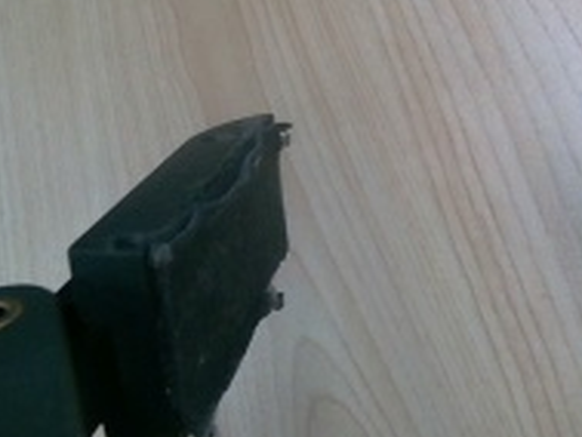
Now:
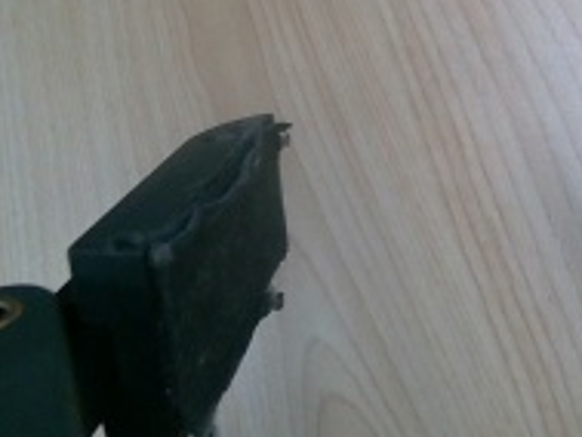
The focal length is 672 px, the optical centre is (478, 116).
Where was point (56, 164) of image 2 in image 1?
[45, 163]
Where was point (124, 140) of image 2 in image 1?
[113, 138]
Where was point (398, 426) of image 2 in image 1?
[389, 426]
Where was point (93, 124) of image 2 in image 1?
[82, 123]
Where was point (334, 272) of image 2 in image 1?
[324, 271]
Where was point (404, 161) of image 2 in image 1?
[395, 158]
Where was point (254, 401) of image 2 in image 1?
[243, 402]
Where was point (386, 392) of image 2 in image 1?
[377, 392]
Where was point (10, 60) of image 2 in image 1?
out of view
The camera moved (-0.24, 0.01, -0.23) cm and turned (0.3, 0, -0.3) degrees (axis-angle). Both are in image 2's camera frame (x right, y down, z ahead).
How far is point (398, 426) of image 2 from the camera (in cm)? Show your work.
Match in image 1: (389, 426)
Lens distortion: small
With the camera's turn undone = (389, 426) rotated by (-0.3, 0, 0.3) degrees = (387, 430)
Parallax in x = 387 - 398 = -11 px
Pixels from centre = 387 - 478 = -91 px
Depth = (focal length * move right - pixels from centre * move ahead) / parallax = (672 * (-0.24) - (-91) * (-0.23)) / (-11) = (-161.28 - 20.93) / (-11) = -182.21 / (-11) = 16.6 cm
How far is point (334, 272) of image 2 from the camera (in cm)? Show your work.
Match in image 1: (324, 271)
Lens distortion: small
With the camera's turn undone = (324, 271) rotated by (-0.3, 0, 0.3) degrees = (323, 274)
Parallax in x = 323 - 334 = -11 px
Pixels from centre = 323 - 478 = -155 px
Depth = (focal length * move right - pixels from centre * move ahead) / parallax = (672 * (-0.24) - (-155) * (-0.23)) / (-11) = (-161.28 - 35.65) / (-11) = -196.93 / (-11) = 17.9 cm
